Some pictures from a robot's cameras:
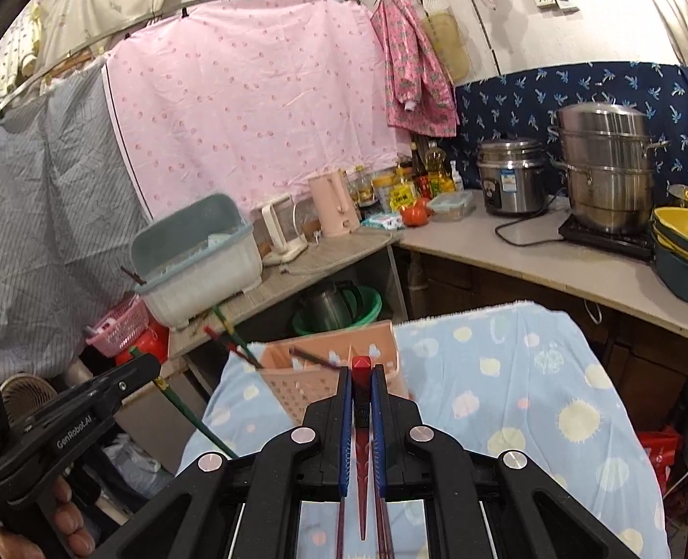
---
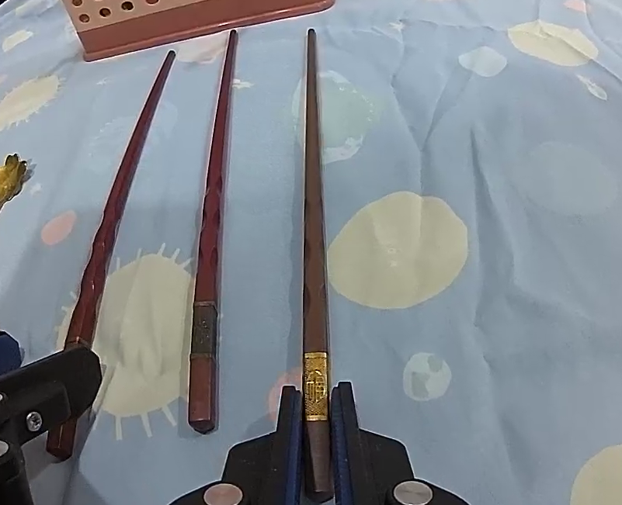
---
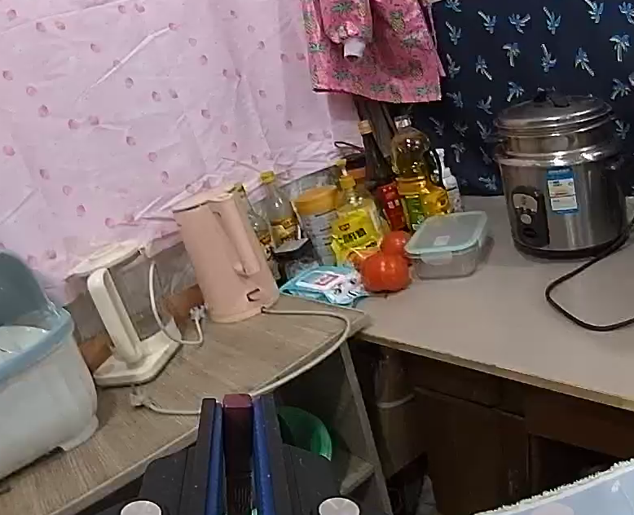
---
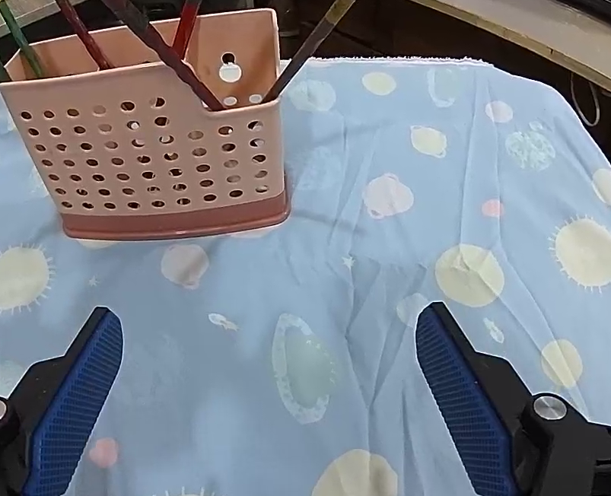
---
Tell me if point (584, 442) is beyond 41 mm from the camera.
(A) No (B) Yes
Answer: (B)
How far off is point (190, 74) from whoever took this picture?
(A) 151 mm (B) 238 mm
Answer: (B)
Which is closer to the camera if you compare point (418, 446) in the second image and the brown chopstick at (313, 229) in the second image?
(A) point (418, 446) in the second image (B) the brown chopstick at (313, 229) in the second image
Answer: (A)
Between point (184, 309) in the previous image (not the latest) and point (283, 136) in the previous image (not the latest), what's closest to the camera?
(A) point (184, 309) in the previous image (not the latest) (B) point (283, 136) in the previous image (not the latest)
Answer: (A)
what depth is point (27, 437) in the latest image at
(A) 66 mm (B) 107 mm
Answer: (A)
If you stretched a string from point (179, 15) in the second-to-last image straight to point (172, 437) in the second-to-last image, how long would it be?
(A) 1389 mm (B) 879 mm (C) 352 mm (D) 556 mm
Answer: (B)
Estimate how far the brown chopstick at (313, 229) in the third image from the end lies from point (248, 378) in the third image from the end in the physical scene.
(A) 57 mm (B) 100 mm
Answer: (A)
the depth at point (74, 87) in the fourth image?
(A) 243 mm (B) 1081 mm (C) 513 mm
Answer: (A)
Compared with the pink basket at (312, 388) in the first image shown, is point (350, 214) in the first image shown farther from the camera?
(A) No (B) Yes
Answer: (B)
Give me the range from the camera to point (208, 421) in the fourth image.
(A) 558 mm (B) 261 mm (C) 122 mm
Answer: (B)
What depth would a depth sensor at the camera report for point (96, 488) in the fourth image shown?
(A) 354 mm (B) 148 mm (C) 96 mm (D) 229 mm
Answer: (D)
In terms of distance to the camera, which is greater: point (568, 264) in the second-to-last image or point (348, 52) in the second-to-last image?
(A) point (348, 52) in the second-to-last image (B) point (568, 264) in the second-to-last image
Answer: (A)
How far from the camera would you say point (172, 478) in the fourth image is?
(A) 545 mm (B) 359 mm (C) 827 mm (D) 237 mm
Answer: (D)
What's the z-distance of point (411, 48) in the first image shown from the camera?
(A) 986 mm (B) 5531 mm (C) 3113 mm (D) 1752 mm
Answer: (A)
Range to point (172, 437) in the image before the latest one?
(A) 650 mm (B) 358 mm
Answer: (A)
